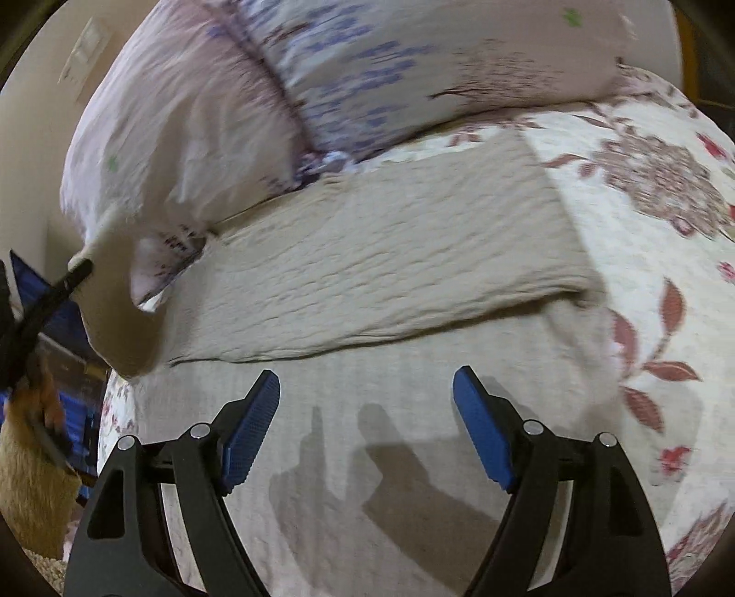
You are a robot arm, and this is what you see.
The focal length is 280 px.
Input: Distance of the beige sweater located at (x=391, y=257) from the lens? Use inches.
Output: Approximately 7.5 inches
Input: Is the point at (x=360, y=185) located more distant from the camera compared to the point at (x=282, y=516)?
Output: Yes
Input: Estimate the distance from the camera to the point at (x=445, y=499). Use inches.
Output: Approximately 3.9 inches
